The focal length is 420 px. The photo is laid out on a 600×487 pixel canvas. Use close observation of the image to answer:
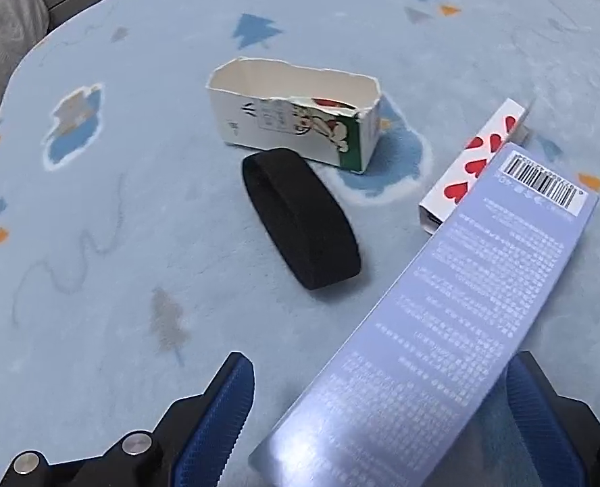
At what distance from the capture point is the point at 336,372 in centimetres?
11.4

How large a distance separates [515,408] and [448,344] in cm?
2.7

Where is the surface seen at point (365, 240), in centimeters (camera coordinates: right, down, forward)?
(2.7, -0.1, 17.1)

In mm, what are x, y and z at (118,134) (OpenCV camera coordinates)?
(-117, -69, 241)

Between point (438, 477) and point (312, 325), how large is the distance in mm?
73

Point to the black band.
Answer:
(301, 228)

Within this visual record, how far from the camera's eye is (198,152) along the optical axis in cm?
21.6

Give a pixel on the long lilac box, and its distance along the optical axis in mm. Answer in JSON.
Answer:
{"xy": [432, 336], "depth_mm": 114}

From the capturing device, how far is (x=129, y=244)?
0.19 metres

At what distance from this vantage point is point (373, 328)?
118 mm

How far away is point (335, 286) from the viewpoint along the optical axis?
6.39 inches

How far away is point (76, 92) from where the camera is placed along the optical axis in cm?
28.6

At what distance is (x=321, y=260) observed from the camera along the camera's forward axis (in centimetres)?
14.3

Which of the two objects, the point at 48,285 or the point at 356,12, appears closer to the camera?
the point at 48,285

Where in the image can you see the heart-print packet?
(476, 164)

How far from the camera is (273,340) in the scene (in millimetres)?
156

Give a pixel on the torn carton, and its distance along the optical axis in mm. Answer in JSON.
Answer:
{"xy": [297, 113], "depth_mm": 174}

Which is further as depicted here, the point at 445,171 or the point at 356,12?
the point at 356,12

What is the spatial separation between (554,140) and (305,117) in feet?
0.42

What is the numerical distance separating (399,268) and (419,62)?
13.9 cm

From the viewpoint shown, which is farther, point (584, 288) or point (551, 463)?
point (584, 288)
